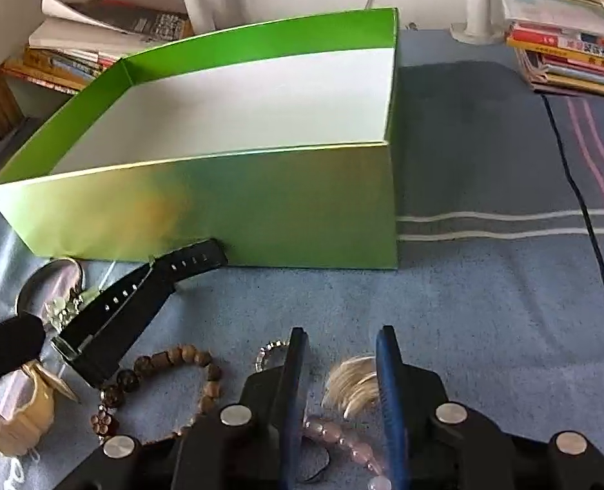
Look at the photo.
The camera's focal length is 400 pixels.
1. Please report the distance between the lens and the blue striped cloth near (x=577, y=310). (in cm)
It's roughly 14.7 cm from the lens.
2. Camera-wise, the point at (x=594, y=194) or the point at (x=333, y=38), which is closer?
It's the point at (x=594, y=194).
3. Between the blue striped cloth near (x=577, y=310) and the point at (x=333, y=38), how far is it? (in cm)
They're about 26.9 cm apart.
